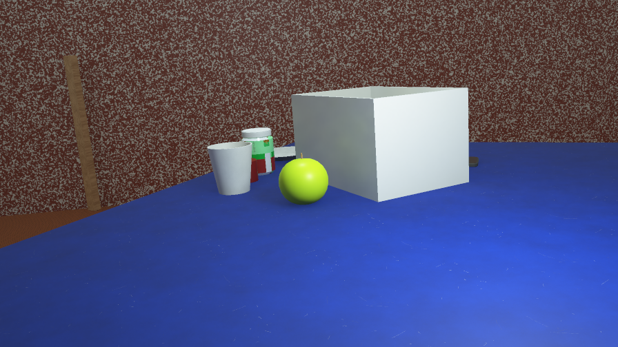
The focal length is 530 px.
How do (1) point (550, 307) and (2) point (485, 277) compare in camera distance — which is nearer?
(1) point (550, 307)

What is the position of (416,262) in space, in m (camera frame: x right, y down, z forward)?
(0.124, 0.103, 0.614)

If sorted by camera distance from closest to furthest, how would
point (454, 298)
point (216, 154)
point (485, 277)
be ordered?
point (454, 298), point (485, 277), point (216, 154)

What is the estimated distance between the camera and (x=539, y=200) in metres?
0.82

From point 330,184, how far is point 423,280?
46.7 cm

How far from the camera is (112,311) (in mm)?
545

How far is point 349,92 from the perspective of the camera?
1165mm

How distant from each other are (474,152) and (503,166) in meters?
0.17

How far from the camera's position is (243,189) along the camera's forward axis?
100.6cm

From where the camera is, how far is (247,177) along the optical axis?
1.01 metres

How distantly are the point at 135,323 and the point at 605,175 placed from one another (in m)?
0.82

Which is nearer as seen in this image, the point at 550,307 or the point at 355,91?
the point at 550,307

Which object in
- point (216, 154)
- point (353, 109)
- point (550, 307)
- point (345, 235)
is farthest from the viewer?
point (216, 154)

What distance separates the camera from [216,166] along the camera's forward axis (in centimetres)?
98.9

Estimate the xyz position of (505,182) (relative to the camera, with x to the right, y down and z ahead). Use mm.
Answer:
(351, 15, 949)

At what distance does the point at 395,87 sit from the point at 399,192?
0.980ft

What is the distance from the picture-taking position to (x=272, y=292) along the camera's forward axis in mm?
563

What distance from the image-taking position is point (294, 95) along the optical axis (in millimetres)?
1094

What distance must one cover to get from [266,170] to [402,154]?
0.36 m

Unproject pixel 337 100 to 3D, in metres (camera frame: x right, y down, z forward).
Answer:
(0.051, -0.129, 0.944)

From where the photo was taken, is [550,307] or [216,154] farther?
[216,154]

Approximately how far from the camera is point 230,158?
977 millimetres

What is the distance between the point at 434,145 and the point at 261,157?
392 millimetres
